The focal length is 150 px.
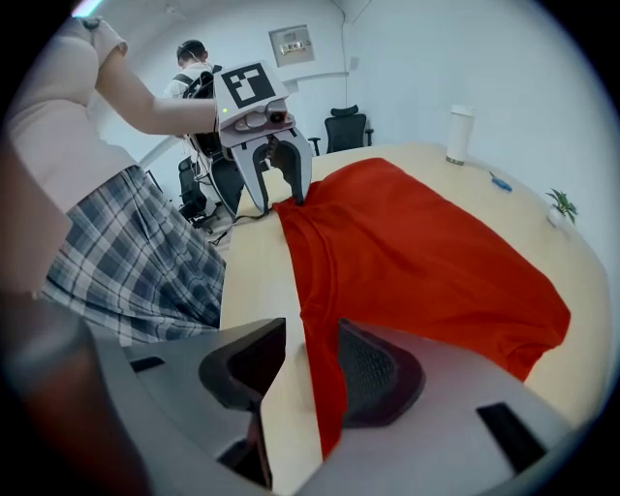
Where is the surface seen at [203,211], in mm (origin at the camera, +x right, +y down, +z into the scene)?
(-1453, -487, 1707)

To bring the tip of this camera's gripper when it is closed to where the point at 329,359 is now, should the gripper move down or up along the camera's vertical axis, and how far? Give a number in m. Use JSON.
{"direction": "down", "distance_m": 0.038}

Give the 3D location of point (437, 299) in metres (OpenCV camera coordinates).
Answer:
(0.123, 0.051, 0.112)

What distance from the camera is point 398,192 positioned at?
0.678 feet

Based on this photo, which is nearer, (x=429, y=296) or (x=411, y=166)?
(x=429, y=296)

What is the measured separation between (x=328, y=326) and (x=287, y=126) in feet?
0.81

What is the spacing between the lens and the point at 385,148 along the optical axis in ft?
1.60

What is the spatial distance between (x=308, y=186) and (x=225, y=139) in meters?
0.13

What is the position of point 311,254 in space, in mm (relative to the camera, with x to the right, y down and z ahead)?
(1, 8, 171)

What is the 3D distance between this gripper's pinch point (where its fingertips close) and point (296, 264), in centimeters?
7.3

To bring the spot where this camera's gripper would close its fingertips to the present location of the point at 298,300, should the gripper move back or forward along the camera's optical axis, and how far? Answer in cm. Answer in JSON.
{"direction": "forward", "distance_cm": 3.8}

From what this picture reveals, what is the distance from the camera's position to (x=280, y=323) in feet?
0.32

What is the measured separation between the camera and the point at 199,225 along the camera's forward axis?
5.843ft

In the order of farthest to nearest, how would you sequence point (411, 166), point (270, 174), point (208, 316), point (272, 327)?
point (270, 174)
point (411, 166)
point (208, 316)
point (272, 327)

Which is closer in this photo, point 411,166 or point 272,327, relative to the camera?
point 272,327

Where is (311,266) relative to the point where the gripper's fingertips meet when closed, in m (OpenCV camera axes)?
(0.008, -0.031, 0.057)

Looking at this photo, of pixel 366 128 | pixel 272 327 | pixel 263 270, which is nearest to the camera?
pixel 272 327

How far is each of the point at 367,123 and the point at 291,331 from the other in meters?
2.17

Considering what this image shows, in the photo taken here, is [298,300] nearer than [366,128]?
Yes

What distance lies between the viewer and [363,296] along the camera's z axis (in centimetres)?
13.2

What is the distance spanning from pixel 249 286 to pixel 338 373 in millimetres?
132

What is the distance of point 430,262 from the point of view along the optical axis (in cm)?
13.9

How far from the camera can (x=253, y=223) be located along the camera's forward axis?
0.849 feet

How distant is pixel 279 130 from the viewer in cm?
16.5

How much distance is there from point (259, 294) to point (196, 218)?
221.6 centimetres

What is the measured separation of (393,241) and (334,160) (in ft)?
1.32

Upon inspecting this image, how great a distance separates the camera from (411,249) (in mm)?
153
